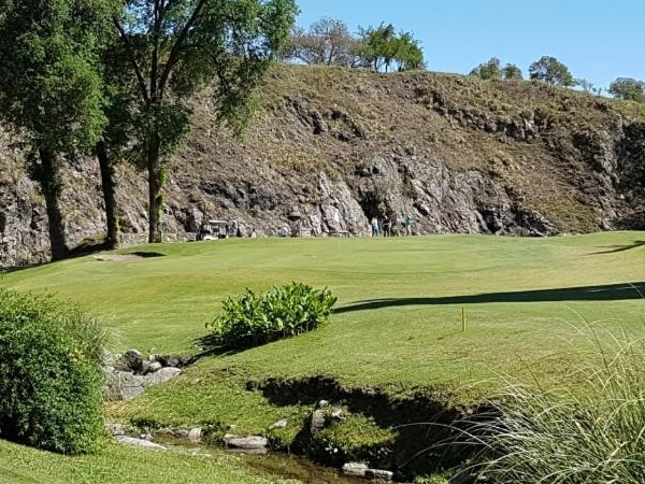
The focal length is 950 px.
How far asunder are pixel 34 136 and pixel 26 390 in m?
28.8

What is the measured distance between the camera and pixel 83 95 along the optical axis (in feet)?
124

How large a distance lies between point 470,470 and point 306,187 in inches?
2209

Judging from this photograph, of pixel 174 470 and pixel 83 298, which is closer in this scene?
pixel 174 470

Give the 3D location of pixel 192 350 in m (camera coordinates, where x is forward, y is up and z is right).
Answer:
(19.98, -2.25, -2.70)

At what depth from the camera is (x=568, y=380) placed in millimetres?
11678

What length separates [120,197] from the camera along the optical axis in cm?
5785

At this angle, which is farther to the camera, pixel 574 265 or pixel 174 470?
pixel 574 265

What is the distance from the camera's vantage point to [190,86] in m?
47.3

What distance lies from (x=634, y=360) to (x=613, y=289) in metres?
16.7

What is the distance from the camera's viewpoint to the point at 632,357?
20.5 feet

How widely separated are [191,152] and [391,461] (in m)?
52.9

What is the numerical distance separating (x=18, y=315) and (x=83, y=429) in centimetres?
167

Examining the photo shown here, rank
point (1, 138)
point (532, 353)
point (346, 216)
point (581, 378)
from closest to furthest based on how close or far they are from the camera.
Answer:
point (581, 378)
point (532, 353)
point (1, 138)
point (346, 216)

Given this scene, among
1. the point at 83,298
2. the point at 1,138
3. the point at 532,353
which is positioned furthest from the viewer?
the point at 1,138

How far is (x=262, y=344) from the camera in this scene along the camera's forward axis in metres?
19.4

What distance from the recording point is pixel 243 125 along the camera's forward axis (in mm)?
46382

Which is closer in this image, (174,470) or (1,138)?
(174,470)

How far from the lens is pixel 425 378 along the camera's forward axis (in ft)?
47.8

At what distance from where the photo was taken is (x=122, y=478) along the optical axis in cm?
1132

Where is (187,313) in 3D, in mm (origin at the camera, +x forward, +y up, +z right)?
(24060, -1796, -3379)

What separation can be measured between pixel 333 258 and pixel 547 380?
75.5 ft

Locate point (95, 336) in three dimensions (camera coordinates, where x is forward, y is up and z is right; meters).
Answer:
(17.56, -1.72, -4.14)
